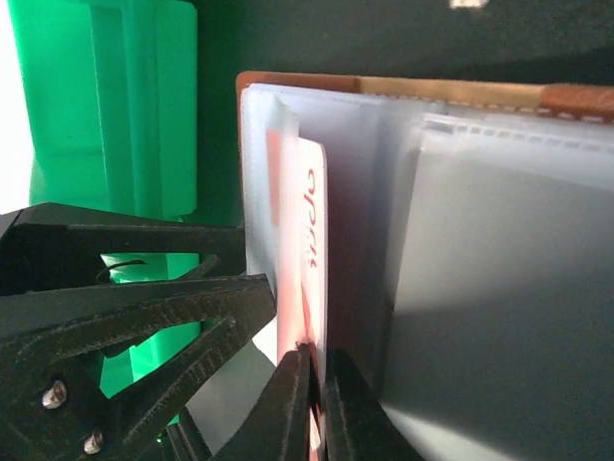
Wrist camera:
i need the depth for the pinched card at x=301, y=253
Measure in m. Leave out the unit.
0.09
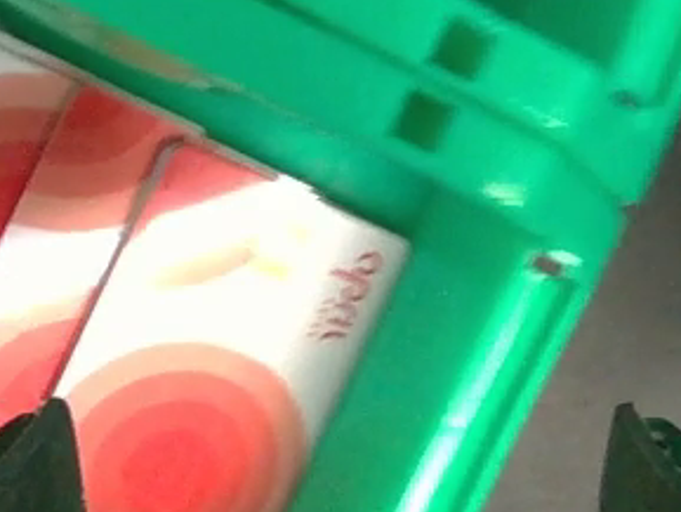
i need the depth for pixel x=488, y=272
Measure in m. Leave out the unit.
0.16
